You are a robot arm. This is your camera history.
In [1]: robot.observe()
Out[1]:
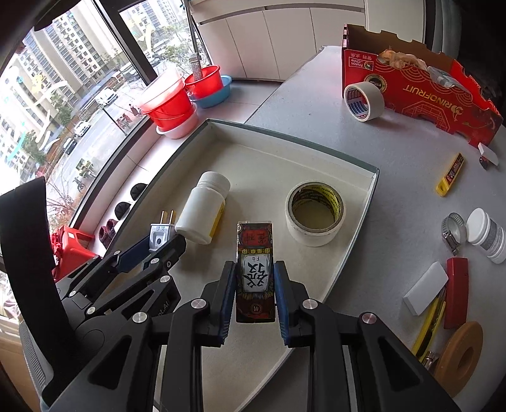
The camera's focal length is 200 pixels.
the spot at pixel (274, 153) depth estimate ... 20.7 centimetres.
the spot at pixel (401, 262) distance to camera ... 13.6 centimetres.
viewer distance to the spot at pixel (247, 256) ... 12.0 centimetres.
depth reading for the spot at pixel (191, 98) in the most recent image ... 117.8 centimetres.
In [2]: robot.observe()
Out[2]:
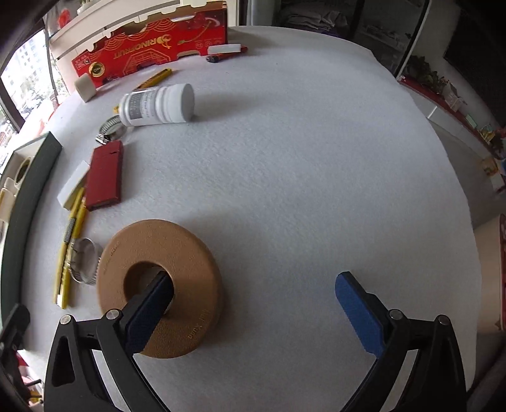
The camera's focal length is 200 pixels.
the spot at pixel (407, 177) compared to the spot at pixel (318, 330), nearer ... The spot at pixel (318, 330).
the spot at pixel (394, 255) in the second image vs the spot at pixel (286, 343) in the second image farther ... The spot at pixel (394, 255) in the second image.
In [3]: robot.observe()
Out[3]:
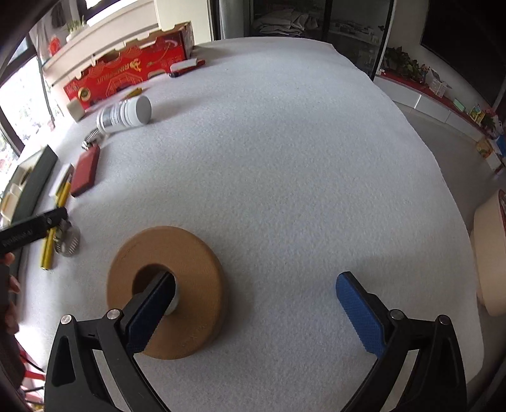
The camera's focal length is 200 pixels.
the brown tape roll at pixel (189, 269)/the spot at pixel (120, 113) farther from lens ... The spot at pixel (120, 113).
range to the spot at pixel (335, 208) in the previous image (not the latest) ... 13.7 centimetres.
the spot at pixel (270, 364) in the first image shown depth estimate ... 12.6 centimetres.
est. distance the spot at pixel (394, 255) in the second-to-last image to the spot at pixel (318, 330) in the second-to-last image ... 8.5 centimetres.
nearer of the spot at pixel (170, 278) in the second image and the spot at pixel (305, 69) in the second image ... The spot at pixel (170, 278) in the second image.
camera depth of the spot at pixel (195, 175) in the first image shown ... 22.7 centimetres.
